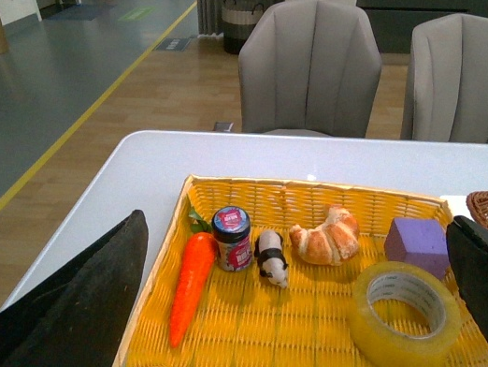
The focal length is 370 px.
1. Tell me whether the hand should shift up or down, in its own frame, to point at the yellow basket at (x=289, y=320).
down
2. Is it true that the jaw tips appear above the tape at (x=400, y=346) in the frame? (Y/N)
Y
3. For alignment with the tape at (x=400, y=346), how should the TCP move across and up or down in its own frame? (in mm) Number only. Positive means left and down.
(-130, 282)
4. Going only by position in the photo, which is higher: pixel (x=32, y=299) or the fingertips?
the fingertips
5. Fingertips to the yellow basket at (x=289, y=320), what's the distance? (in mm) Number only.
382
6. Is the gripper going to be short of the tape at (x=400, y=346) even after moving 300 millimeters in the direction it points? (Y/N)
N
